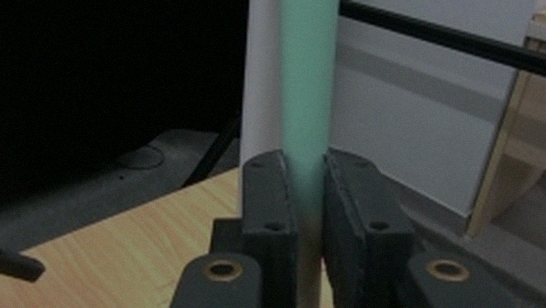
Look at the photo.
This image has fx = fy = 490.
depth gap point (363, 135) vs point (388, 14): 0.5 m
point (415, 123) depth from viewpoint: 1.6 m
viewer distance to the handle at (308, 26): 0.1 m
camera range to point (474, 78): 1.4 m
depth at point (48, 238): 1.4 m
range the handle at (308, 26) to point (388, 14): 1.3 m
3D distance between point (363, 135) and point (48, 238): 1.1 m
